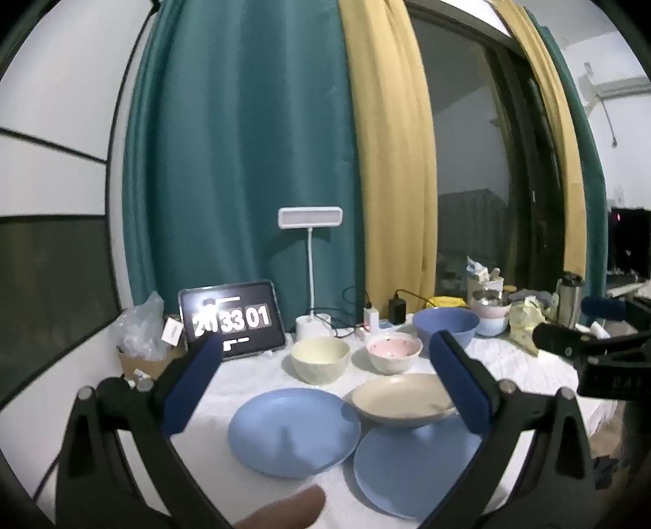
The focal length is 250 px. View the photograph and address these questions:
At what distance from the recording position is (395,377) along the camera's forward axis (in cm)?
43.7

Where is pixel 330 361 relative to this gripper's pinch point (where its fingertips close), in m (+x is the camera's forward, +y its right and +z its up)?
(0.393, 0.015, -0.183)

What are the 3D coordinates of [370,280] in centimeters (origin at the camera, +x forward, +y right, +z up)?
(68.0, 12.7, -4.9)

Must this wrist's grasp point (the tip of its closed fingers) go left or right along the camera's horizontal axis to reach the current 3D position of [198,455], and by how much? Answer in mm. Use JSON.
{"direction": "left", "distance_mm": 180}

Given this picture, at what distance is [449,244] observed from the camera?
105.2 centimetres

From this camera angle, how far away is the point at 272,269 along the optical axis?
2.145 ft

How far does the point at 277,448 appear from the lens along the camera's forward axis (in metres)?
0.280

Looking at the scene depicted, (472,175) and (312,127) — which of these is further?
(472,175)

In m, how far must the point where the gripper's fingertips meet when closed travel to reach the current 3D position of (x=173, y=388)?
0.083

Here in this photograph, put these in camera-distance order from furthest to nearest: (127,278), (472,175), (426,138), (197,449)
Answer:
(472,175) > (426,138) > (127,278) > (197,449)

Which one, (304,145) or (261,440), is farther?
(304,145)

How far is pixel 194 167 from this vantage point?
54.9 cm

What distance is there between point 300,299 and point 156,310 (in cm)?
37.1

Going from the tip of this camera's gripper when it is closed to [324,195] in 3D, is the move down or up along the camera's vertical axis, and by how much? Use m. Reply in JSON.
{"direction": "up", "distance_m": 0.215}

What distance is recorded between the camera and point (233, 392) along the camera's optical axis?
1.372ft

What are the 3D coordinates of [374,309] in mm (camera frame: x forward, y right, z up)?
(640, 133, -124)

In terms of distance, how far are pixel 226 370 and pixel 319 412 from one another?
0.251 meters

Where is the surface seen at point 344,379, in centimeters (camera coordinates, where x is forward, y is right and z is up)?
(46.9, 4.2, -23.8)

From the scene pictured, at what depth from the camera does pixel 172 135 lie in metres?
0.506

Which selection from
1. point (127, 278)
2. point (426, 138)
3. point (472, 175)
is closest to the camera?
point (127, 278)

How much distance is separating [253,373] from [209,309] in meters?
0.185

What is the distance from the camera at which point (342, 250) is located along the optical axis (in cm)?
69.2

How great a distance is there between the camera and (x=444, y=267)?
0.978 meters

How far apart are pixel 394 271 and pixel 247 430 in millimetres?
540

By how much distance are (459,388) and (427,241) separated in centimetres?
65.4

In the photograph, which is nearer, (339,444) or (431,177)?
(339,444)

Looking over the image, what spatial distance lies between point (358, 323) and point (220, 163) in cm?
60.2
